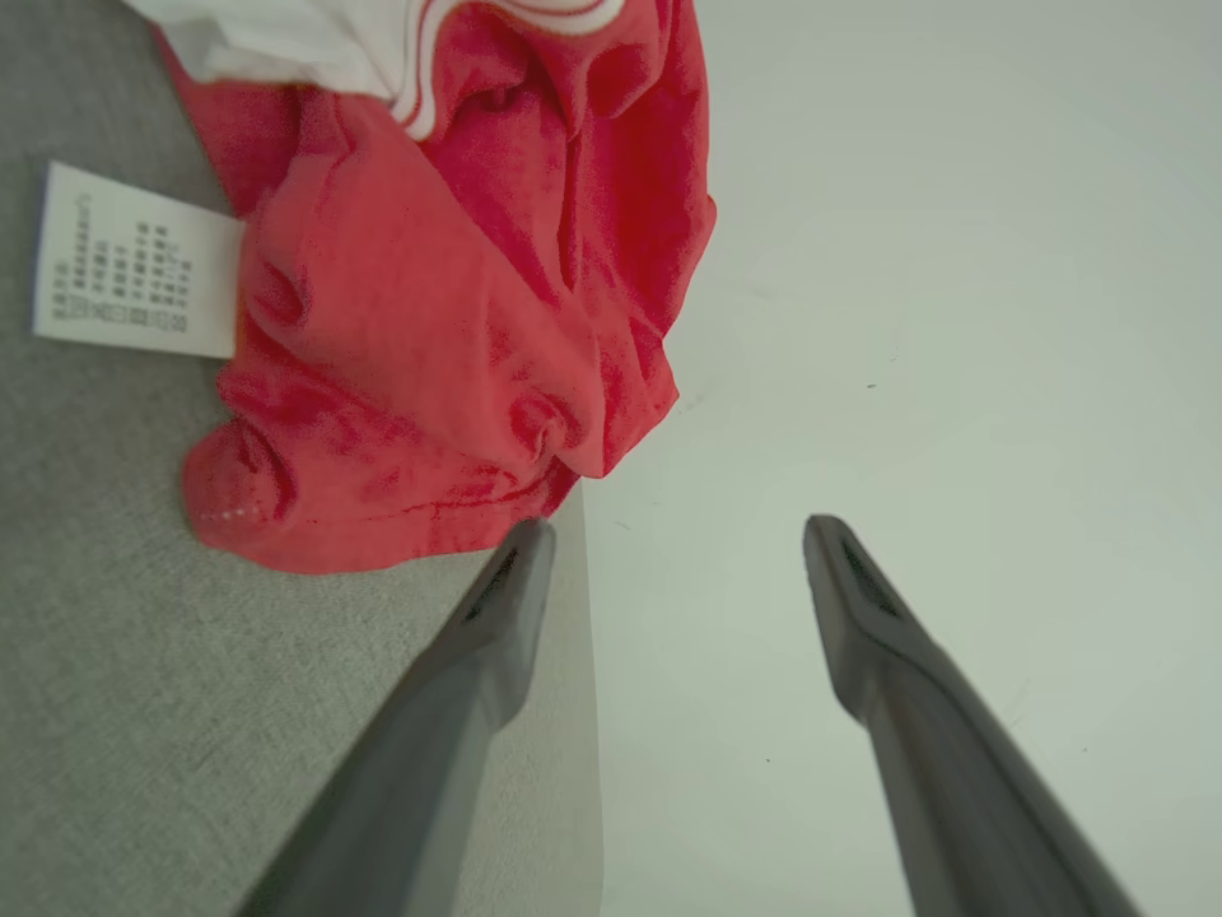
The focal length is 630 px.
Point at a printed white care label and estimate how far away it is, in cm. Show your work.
Location: (135, 263)
Edge pixels: (39, 249), (236, 272)
Size in the image = √((236 − 39)² + (272 − 249)²) = 198 px
Physical size ≈ 3.2 cm
Depth = focal length × physical size ÷ size in the image = 630 × 3.2 ÷ 198 = 10.2 cm
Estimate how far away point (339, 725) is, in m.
0.160
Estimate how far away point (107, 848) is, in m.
0.099
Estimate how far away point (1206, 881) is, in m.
0.816
